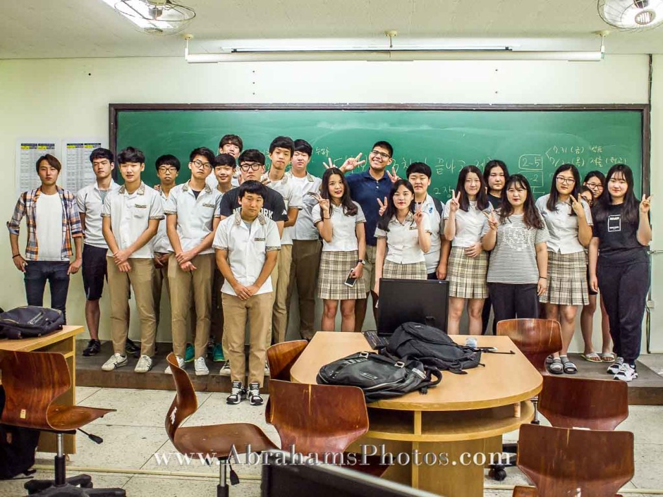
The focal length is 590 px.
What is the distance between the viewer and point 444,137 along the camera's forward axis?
205 inches

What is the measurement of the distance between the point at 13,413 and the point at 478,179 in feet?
11.1

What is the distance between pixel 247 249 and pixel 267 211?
1.05 ft

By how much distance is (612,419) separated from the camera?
2438mm

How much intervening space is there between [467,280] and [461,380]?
2217mm

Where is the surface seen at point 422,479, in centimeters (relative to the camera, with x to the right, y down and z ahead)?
(37, 94, 239)

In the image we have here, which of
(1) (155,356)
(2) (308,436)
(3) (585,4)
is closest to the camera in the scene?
(2) (308,436)

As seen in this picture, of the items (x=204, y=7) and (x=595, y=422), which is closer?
(x=595, y=422)

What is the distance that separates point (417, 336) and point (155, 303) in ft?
9.84

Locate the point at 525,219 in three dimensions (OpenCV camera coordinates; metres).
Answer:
(1.43, -0.22, 4.31)

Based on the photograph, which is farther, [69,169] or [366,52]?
[69,169]

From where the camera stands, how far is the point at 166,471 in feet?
10.2

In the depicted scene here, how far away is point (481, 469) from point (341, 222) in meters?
2.40

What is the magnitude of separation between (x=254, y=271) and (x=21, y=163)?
2.99 meters

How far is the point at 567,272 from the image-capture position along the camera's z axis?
14.8 ft

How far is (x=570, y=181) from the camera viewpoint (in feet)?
14.8

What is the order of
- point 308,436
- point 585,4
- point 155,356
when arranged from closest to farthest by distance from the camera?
point 308,436 < point 585,4 < point 155,356

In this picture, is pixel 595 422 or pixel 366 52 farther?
pixel 366 52

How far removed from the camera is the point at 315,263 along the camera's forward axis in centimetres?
491

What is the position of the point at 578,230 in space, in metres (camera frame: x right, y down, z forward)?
(1.90, -0.14, 4.52)

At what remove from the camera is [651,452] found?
339 cm

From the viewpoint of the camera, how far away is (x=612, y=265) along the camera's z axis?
4473mm

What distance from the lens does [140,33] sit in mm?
4816
